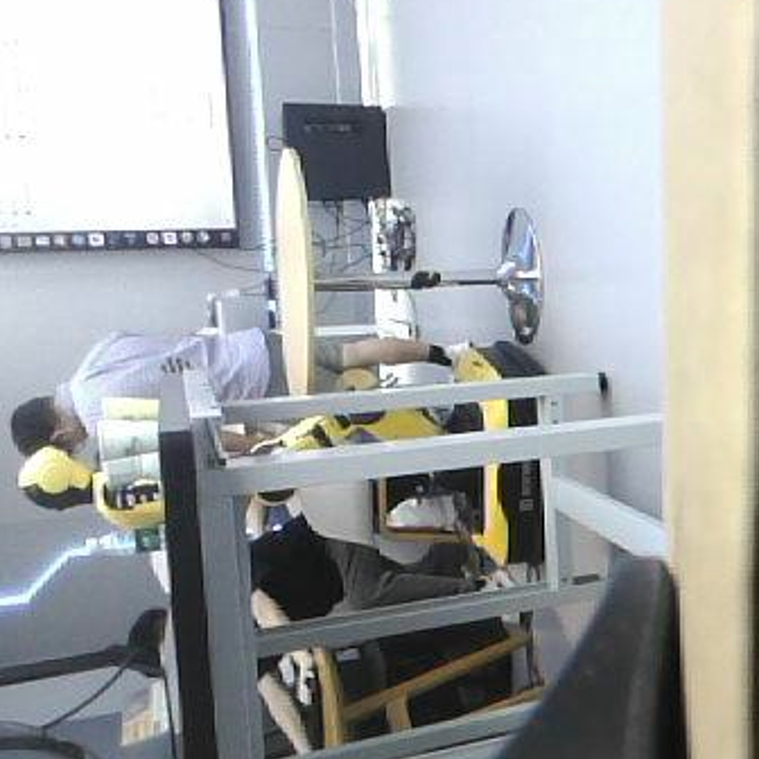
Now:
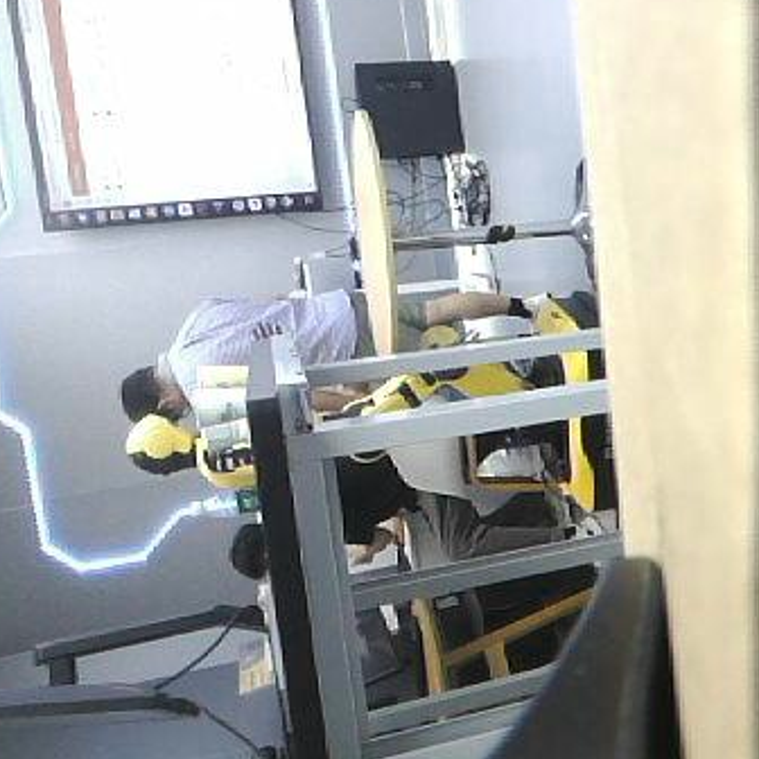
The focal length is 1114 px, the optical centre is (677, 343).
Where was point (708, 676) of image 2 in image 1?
moved
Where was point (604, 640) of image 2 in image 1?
on the gripper
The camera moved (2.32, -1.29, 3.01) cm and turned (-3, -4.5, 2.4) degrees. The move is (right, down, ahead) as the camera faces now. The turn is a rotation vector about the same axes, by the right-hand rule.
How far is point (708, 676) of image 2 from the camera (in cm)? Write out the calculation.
Same point in image 1: it moved, so can't triangulate
Depth ≈ 9.4 cm
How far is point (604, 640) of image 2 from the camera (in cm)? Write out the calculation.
Same point in image 1: it moves with the camera, so can't triangulate
Depth ≈ 9.6 cm
